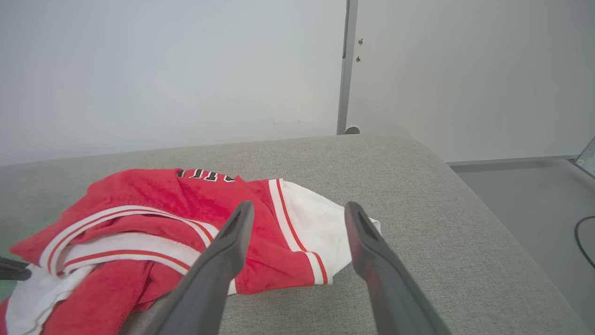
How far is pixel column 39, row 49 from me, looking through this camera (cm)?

42 cm

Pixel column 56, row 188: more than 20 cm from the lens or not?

yes

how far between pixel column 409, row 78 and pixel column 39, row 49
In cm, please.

83 cm

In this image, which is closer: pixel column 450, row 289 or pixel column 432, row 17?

pixel column 450, row 289

